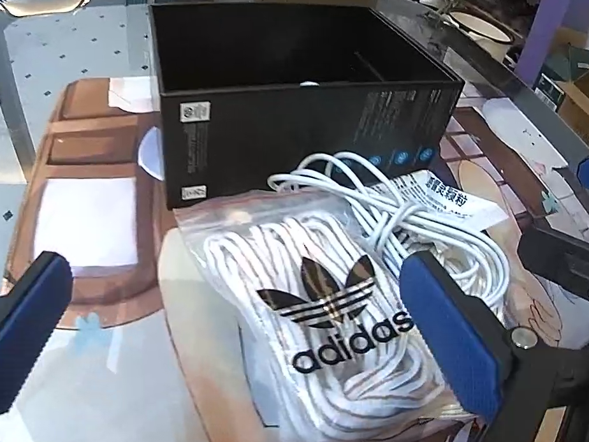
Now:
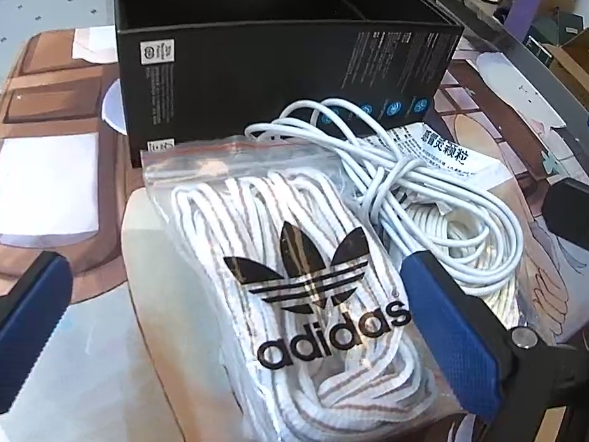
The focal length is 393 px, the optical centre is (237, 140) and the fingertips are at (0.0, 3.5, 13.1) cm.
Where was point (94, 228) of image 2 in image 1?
[134, 261]
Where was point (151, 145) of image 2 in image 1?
[185, 191]
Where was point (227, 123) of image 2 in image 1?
[252, 172]
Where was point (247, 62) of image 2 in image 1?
[272, 120]
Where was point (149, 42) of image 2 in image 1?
[188, 103]
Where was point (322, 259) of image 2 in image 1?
[337, 284]
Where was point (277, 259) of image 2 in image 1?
[299, 287]
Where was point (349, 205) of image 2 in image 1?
[356, 239]
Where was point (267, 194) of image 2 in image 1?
[285, 236]
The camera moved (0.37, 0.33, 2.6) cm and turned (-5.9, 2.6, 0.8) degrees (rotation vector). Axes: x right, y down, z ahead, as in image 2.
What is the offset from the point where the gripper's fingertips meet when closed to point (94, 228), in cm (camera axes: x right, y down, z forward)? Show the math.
Same point in image 1: (134, 261)
Lens distortion: too large to triangulate
Depth by eye ≈ 15.9 cm
Right of the camera ≈ -6.2 cm
Down from the camera ≈ 3.8 cm
Offset = (right, down, depth) - fingertips = (-6.2, 3.8, 15.9) - (0.0, 3.5, 13.1) = (-6.2, 0.3, 2.8) cm
Would closing now pinch that exact spot? no
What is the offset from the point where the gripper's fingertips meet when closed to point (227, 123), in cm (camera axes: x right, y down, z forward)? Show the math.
Same point in image 1: (252, 172)
Lens distortion: small
With the camera's turn undone = (252, 172) rotated by (5.9, -2.6, -0.8) degrees = (234, 131)
Disparity in y = 131 - 123 = 8 px, too small to triangulate
Depth by eye ≈ 18.0 cm
Right of the camera = (x - centre x) * depth / focal length = (227 - 237) * 18.0 / 393 = -0.5 cm
Down from the camera = (y - centre y) * depth / focal length = (123 - 140) * 18.0 / 393 = -0.8 cm
Offset = (right, down, depth) - fingertips = (-0.5, -0.8, 18.0) - (0.0, 3.5, 13.1) = (-0.5, -4.3, 4.9) cm
Would closing now pinch that exact spot? no
